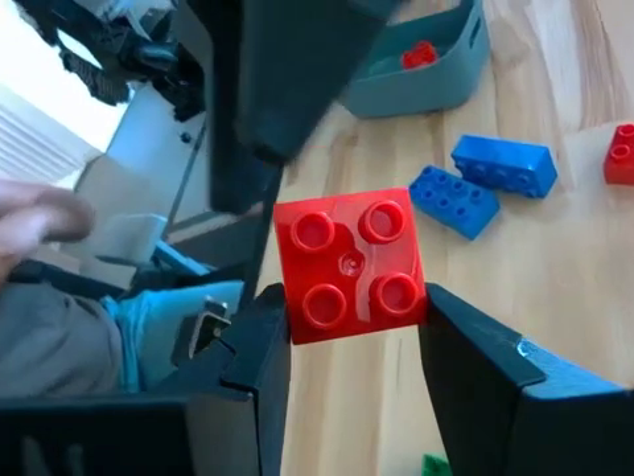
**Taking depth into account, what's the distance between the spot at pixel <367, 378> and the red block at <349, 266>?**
About 8.8 inches

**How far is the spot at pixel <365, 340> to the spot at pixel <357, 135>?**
About 8.5 inches

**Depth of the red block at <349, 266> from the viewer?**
About 3.7 inches

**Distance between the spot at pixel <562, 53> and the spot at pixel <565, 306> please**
About 8.4 inches

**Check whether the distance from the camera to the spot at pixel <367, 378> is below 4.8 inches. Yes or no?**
No

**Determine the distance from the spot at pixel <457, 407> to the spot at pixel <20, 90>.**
About 141.6 inches

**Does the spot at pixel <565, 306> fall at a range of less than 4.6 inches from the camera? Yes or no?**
No

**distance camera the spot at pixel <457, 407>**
About 3.2 inches

